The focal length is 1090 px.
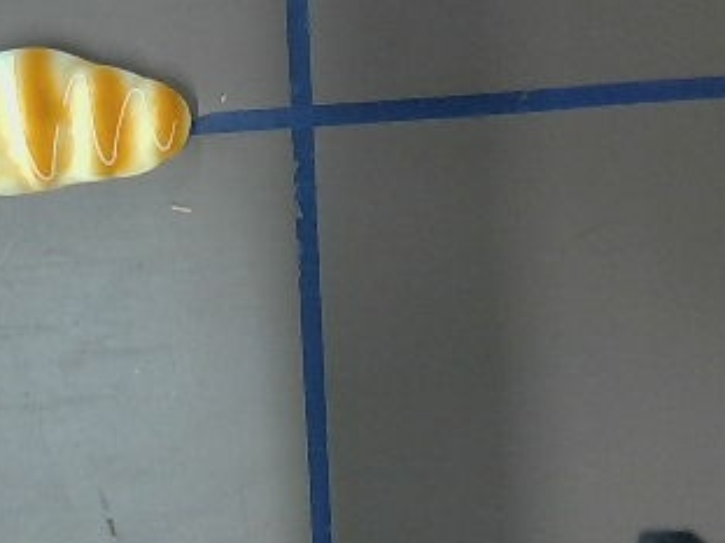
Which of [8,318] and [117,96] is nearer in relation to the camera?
[117,96]

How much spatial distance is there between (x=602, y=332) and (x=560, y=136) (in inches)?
3.75

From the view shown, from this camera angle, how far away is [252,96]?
491mm

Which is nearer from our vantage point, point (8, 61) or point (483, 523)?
point (8, 61)

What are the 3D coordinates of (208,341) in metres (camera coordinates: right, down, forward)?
(-0.073, 0.033, 0.510)

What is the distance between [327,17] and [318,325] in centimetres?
14.1

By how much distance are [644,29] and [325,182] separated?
15.7 cm

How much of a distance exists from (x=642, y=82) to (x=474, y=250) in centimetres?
10.5

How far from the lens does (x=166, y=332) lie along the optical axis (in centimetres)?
50.7

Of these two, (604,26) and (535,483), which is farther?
(535,483)

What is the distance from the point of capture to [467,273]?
1.703ft

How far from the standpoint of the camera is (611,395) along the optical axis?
1.767ft

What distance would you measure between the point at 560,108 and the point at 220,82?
0.154m

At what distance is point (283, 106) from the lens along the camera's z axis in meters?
0.494

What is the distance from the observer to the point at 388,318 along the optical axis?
51.9cm

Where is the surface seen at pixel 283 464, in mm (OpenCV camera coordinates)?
(-38, 94, 526)

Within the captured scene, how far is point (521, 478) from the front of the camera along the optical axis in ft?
1.777

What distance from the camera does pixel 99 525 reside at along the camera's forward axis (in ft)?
1.708

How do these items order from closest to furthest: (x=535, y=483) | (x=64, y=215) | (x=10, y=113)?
1. (x=10, y=113)
2. (x=64, y=215)
3. (x=535, y=483)

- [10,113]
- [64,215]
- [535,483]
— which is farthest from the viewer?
[535,483]

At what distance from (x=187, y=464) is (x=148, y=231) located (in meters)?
0.115

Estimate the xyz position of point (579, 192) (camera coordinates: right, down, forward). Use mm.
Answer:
(98, -36, 518)

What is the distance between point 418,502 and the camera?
0.537m
